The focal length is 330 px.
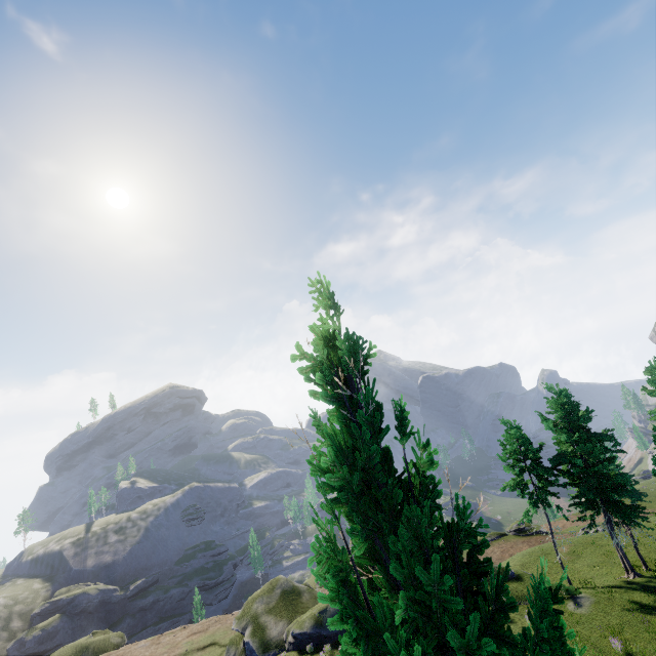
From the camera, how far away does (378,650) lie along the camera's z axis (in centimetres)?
201

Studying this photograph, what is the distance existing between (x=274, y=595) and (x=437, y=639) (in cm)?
4389

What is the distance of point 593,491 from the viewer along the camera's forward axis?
22984mm

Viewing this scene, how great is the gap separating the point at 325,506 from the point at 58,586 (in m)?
118

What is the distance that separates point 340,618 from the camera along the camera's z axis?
206 centimetres

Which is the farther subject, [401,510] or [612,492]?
[612,492]

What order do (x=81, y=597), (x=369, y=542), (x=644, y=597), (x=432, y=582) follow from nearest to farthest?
(x=432, y=582) → (x=369, y=542) → (x=644, y=597) → (x=81, y=597)

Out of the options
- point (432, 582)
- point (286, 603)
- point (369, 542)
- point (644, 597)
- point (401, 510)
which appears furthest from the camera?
point (286, 603)

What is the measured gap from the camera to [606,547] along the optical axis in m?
29.1

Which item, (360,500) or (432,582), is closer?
(432,582)

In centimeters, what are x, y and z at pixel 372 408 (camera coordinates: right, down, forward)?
(34, 61, 250)

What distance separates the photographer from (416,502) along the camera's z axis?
8.46 ft

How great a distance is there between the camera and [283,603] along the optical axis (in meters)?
34.6

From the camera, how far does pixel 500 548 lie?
5384 cm

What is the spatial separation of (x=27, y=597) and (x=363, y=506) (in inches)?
4638

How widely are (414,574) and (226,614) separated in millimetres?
64476

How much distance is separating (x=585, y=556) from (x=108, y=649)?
63650 millimetres

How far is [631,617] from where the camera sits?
63.5 ft

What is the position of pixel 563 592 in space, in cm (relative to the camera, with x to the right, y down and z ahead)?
(1626, 1831, 2267)

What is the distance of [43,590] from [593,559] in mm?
111511

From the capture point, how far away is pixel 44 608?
70312mm

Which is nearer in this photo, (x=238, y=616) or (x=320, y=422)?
(x=320, y=422)

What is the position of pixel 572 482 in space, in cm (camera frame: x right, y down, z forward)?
(1878, 1185, 2520)
